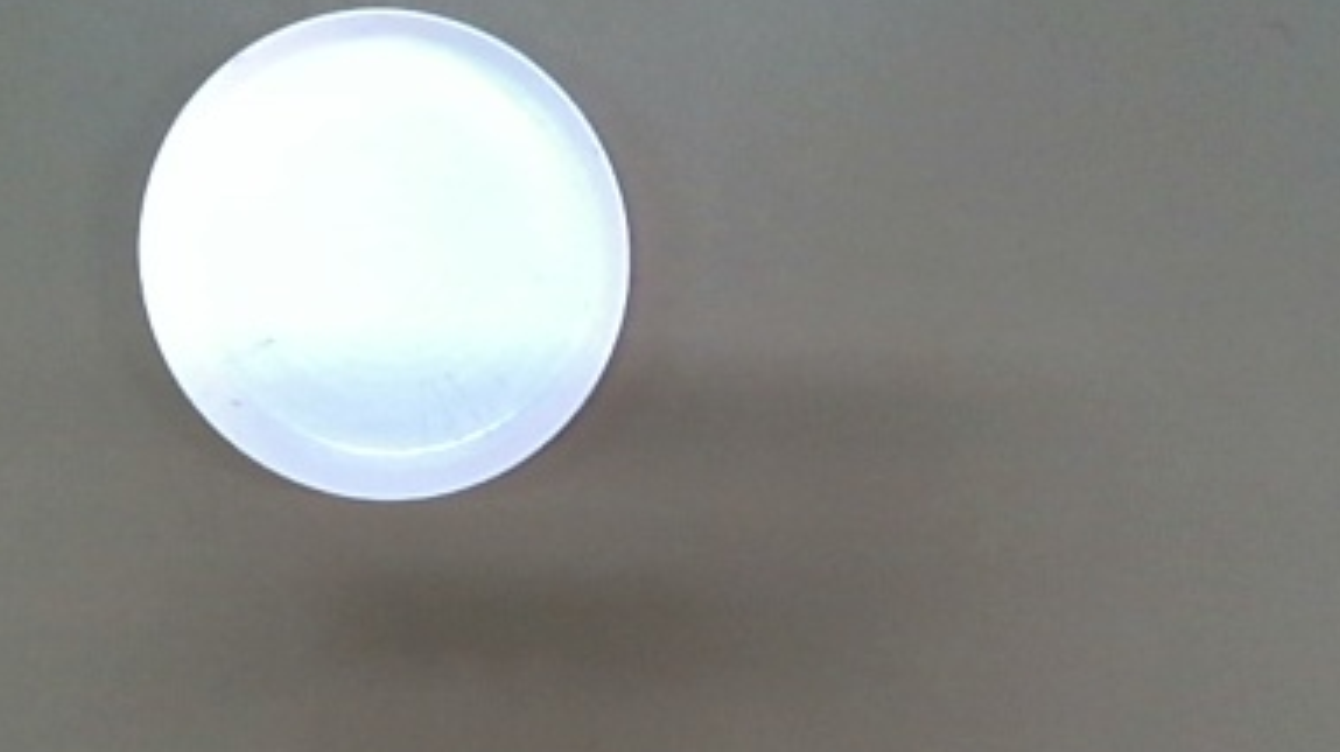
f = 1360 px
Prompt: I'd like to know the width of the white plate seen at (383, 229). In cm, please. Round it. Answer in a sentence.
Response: The estimated width of the white plate seen at (383, 229) is 18 cm.

